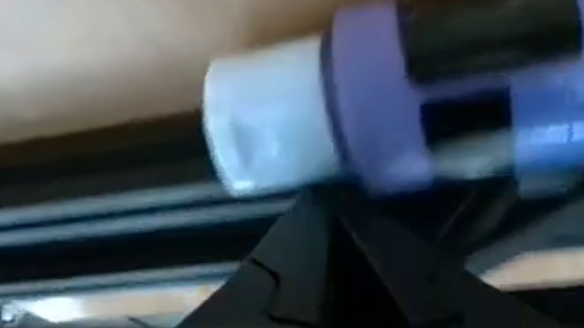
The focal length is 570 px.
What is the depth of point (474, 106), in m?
0.096
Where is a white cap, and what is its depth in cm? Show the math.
Position in the image: (270, 135)
Edges: (257, 51), (279, 188)
Span in pixels = √((279 − 257)² + (188 − 51)²) = 139 px
True span ≈ 2.7 cm
Depth = focal length × true span ÷ span in pixels = 570 × 2.7 ÷ 139 = 11.1 cm
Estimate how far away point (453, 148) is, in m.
0.099
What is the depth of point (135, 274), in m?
0.153
